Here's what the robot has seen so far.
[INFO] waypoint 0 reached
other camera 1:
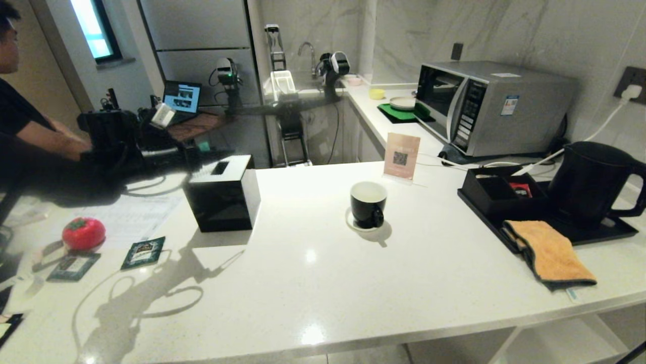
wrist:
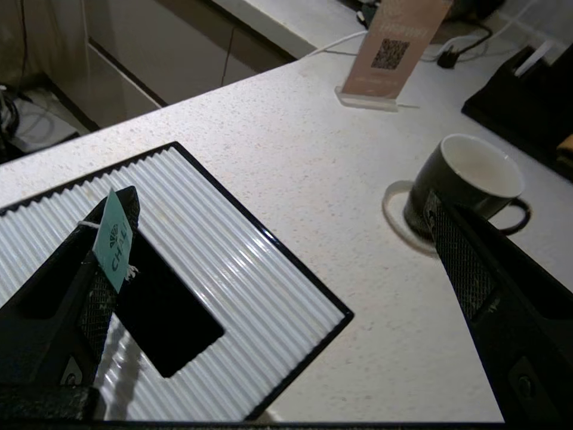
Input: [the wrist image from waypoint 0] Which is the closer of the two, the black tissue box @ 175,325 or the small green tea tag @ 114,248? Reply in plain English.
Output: The small green tea tag, I think.
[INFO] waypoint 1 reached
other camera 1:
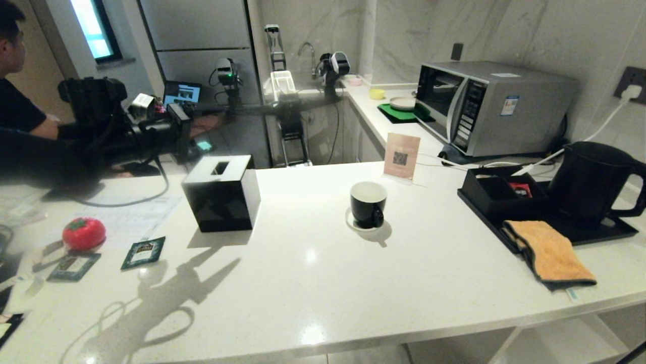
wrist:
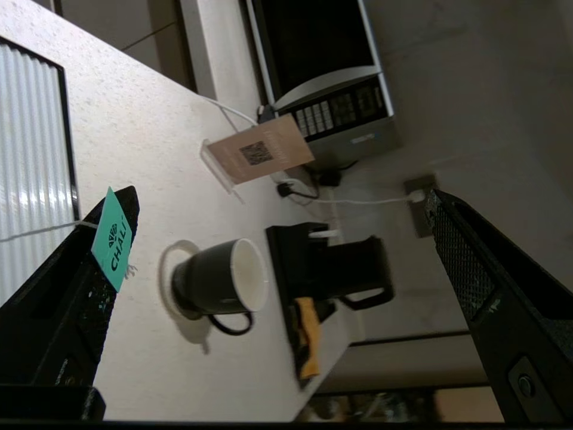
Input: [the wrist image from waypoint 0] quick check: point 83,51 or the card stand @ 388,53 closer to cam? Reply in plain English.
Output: Should be the card stand @ 388,53.
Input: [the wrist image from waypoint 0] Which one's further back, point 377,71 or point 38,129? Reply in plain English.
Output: The more distant is point 38,129.
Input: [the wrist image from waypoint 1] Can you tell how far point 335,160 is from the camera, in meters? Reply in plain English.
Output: Looks like 1.137 m.
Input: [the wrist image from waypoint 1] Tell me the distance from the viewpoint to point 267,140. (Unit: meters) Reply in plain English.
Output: The camera is 0.619 m from point 267,140.
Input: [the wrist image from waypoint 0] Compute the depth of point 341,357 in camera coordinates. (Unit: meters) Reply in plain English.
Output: Close to 0.329 m.
